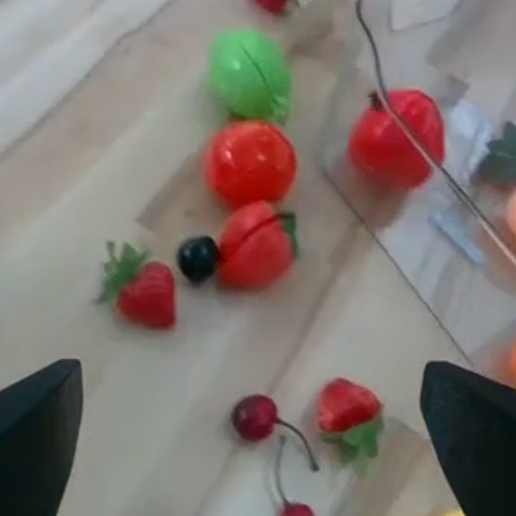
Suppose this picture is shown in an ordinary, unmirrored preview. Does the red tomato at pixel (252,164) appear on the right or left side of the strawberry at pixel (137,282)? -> right
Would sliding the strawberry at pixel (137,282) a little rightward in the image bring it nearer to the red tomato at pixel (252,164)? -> yes
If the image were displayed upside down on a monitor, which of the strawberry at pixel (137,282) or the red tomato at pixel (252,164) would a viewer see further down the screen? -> the red tomato
